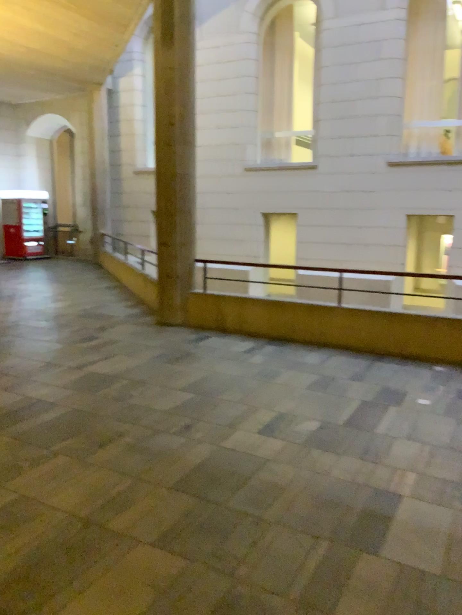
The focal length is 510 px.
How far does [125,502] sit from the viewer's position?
8.99 ft

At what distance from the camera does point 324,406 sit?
4.16 m

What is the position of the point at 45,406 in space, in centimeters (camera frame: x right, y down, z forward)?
(-144, 82, 402)

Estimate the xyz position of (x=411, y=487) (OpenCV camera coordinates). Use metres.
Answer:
(1.04, 1.07, 2.94)

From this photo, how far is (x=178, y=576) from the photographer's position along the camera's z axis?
7.20 ft

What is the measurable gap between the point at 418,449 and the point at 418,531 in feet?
3.13

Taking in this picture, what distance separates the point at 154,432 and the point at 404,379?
8.31 feet

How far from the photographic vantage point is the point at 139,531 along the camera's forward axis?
2.50m

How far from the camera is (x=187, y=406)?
13.5ft

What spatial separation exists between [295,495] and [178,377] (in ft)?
7.05

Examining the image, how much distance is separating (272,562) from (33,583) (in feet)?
3.33

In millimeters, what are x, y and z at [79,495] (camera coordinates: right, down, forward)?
(-820, 1059, 2803)

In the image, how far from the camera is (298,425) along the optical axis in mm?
3781

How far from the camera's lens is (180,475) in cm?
303

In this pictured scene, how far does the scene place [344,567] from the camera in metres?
2.27

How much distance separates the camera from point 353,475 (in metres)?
3.07
